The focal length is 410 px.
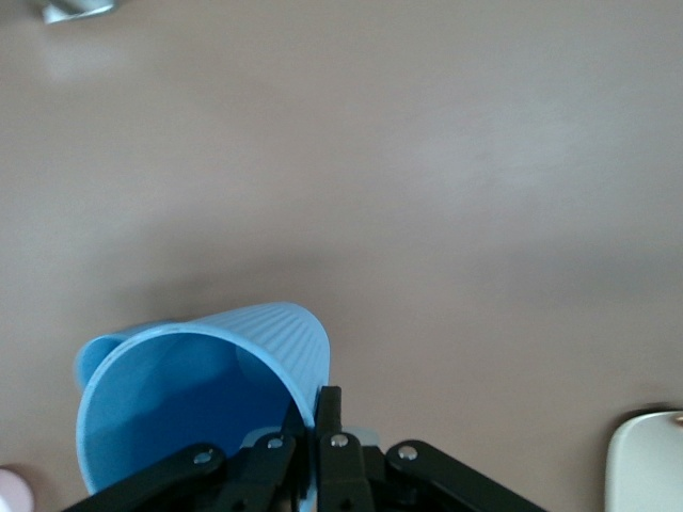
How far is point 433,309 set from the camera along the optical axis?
19.79 inches

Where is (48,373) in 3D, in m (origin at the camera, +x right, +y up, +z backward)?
(-0.402, -0.158, -0.556)

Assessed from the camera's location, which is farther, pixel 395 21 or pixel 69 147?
pixel 69 147

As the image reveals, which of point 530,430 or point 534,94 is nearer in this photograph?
point 534,94

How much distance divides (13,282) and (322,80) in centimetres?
47.8

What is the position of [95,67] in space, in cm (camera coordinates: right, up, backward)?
(-30.2, 23.1, -49.6)

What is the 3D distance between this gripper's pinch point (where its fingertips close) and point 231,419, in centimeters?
6.3

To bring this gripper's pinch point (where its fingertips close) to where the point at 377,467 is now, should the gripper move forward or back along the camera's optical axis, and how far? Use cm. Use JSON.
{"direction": "back", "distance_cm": 5.2}

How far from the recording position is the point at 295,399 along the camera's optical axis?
13.2 centimetres

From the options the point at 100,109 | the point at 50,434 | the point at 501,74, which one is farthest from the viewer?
the point at 50,434

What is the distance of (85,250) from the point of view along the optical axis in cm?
52.5

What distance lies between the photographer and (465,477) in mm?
99

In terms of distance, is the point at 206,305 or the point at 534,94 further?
the point at 206,305

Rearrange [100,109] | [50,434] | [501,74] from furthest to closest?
[50,434] > [100,109] > [501,74]

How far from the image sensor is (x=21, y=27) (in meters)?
0.497

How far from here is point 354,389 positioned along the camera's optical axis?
524 mm

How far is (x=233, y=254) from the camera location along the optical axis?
0.515 metres

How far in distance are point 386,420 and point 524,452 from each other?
17.7 centimetres

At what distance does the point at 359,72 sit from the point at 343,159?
10.1 cm

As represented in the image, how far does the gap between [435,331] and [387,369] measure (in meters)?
0.077

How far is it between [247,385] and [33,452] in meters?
0.554

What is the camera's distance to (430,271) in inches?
19.57

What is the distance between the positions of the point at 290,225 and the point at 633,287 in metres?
0.411

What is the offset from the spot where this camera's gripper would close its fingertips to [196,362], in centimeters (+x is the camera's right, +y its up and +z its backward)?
(-6.0, 1.0, -3.3)

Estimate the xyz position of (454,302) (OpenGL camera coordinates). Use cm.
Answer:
(13.3, -5.4, -50.0)

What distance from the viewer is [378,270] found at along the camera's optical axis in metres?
0.502

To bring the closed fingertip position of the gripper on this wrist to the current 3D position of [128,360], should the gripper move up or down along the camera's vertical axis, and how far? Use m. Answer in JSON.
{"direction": "up", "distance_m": 0.022}
